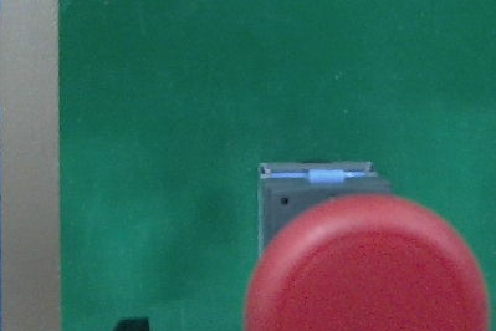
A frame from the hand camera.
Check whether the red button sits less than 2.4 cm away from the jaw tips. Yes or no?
No
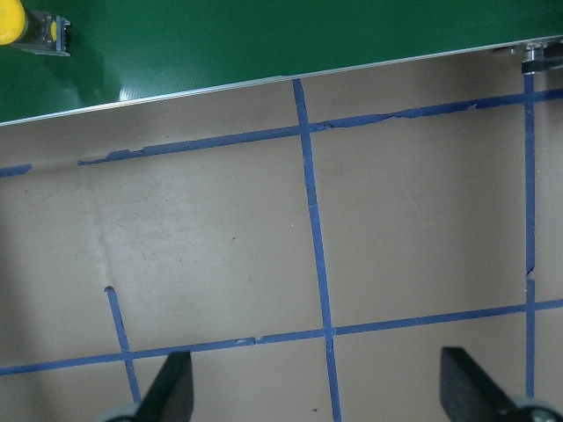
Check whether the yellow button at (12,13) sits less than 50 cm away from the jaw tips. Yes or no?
Yes
